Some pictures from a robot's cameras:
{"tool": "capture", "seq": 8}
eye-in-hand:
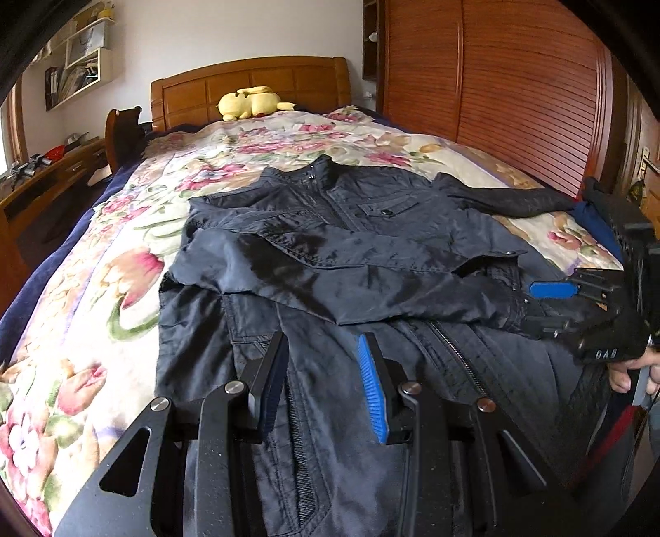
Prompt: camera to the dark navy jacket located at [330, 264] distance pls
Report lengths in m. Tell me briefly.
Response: Maybe 0.301 meters.

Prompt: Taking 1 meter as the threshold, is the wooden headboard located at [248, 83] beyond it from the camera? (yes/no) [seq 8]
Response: Yes.

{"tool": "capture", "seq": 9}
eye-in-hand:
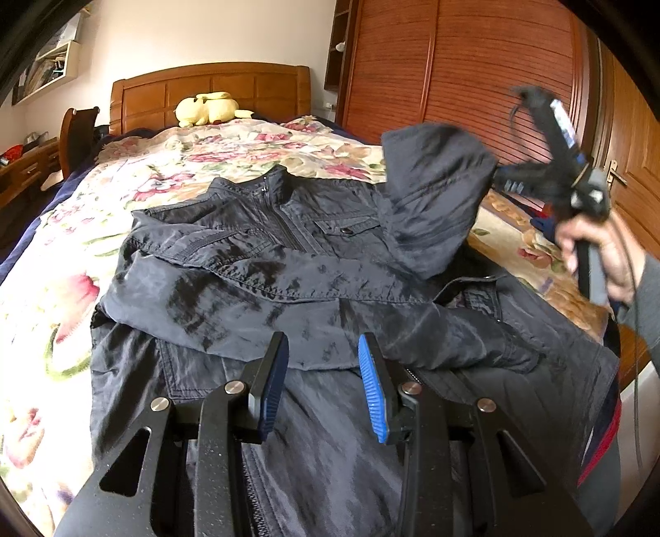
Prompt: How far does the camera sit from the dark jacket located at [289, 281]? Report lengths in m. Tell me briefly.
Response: About 0.279 meters from the camera.

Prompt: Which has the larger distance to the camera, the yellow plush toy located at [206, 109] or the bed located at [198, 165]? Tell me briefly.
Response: the yellow plush toy

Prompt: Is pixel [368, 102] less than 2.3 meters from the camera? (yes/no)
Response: Yes.

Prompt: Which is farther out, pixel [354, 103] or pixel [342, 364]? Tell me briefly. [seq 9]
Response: The more distant is pixel [354, 103].

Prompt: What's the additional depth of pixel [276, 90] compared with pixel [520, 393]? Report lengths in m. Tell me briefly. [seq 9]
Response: Approximately 1.248 meters.

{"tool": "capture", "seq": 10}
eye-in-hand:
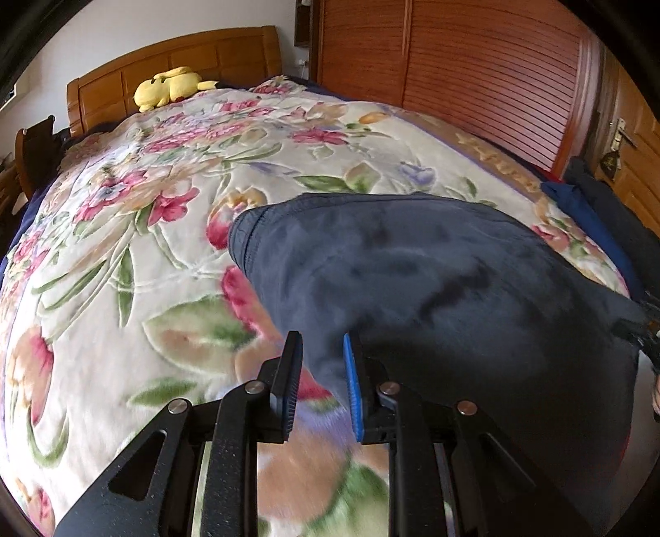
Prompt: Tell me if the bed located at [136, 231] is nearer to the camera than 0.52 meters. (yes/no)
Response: Yes.

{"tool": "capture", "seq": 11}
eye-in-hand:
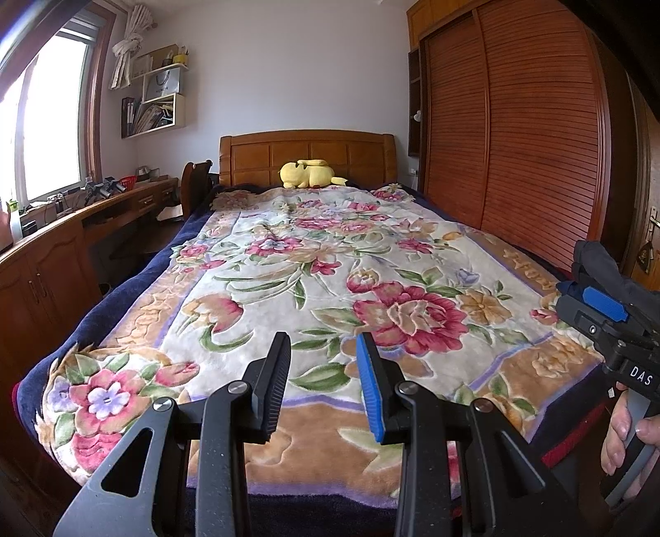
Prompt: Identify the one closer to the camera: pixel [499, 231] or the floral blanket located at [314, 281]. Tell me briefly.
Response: the floral blanket located at [314, 281]

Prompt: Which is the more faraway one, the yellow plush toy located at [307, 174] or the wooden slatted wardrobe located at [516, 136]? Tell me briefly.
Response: The yellow plush toy lies farther out.

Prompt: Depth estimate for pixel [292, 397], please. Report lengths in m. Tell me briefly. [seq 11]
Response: The camera is 0.347 meters from pixel [292, 397].

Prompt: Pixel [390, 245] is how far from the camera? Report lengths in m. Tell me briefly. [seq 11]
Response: Depth: 0.869 meters.

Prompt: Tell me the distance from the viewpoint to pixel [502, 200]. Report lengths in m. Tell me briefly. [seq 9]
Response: The camera is 0.582 meters from pixel [502, 200].

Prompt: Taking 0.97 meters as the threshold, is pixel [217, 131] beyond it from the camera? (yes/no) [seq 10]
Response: No.

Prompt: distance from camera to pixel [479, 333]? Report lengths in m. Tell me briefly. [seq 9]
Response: I'd say 0.202 meters.

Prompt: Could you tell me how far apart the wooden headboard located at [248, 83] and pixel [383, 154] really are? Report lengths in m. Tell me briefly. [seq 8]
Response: It's about 1.271 meters.

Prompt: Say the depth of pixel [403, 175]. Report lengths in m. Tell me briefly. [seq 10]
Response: That's 0.427 meters.

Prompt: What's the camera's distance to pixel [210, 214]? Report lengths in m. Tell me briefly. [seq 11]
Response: The camera is 1.297 meters from pixel [210, 214].

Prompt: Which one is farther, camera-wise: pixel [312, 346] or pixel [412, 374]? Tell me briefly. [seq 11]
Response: The more distant is pixel [312, 346].

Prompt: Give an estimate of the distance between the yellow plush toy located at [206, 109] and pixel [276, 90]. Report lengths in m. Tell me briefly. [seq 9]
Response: Around 0.573 meters.

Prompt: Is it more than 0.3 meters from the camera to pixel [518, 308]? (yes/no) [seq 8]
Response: No.

